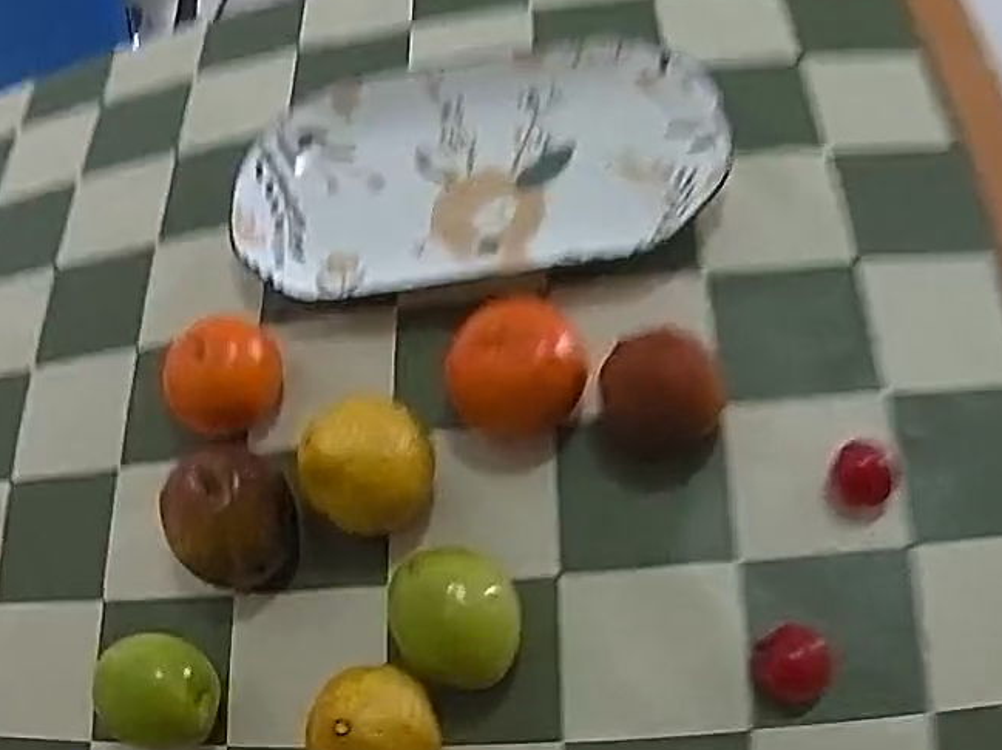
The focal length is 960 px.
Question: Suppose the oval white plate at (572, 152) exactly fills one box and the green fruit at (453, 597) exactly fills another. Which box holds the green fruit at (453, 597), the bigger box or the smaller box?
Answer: The smaller box

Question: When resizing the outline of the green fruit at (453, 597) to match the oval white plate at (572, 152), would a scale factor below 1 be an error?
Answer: Yes

